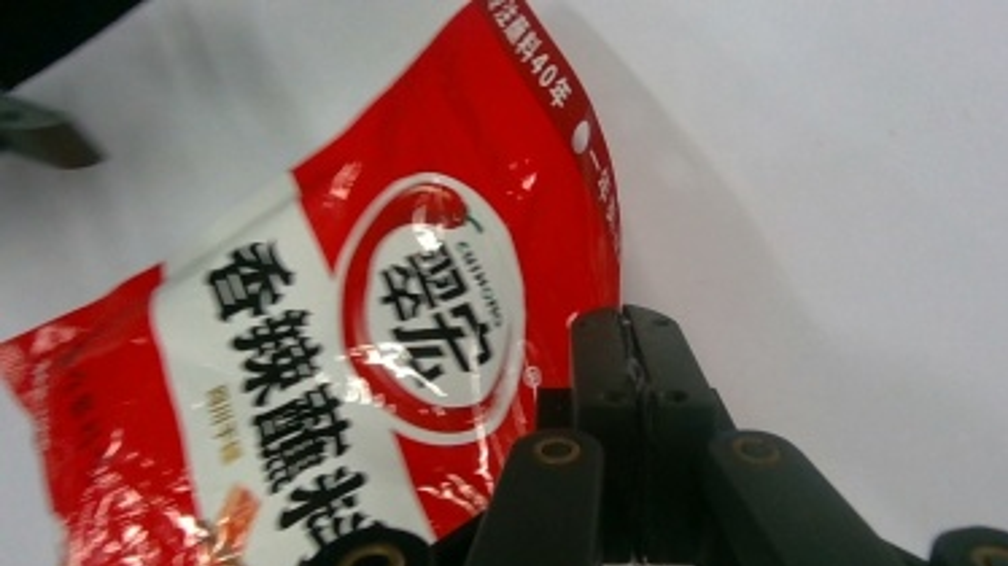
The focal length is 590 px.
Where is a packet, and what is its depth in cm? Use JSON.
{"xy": [278, 400], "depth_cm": 17.5}
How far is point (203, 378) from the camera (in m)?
0.182
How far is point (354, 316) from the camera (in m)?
0.178
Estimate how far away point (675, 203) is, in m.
0.166
